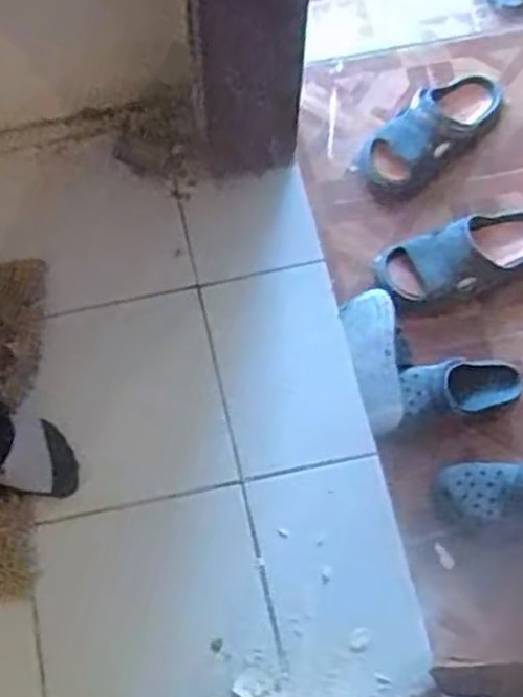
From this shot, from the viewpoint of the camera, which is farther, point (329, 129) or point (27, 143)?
point (329, 129)

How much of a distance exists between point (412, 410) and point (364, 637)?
0.39m

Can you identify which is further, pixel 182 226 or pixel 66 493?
pixel 182 226

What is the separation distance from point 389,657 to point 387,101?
107.2cm

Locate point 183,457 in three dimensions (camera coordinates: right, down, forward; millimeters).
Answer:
(-110, 154, 1114)

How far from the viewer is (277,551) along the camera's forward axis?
1.05 meters

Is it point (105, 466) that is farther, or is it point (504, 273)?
point (504, 273)

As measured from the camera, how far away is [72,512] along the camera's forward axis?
1.07 m

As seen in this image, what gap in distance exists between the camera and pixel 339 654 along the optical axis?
1.00 meters

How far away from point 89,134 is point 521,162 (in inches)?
31.97

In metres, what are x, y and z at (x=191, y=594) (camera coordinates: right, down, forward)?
(-0.093, 0.324, 1.032)

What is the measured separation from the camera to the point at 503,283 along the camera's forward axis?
1469 millimetres

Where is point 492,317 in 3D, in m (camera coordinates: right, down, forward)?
(0.397, -0.051, 1.440)

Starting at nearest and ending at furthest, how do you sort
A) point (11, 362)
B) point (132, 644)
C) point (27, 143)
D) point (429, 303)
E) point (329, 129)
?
point (132, 644) → point (11, 362) → point (27, 143) → point (429, 303) → point (329, 129)

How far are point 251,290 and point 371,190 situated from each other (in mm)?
456

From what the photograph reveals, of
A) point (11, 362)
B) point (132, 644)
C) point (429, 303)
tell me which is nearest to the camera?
point (132, 644)

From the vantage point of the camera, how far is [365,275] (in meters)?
1.44

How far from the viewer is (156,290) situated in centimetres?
121.8

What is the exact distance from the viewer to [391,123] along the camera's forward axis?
5.102ft

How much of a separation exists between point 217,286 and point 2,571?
51.2 cm

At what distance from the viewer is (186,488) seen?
1093mm

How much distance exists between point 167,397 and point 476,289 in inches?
24.01

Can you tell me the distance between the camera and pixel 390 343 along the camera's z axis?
1318mm
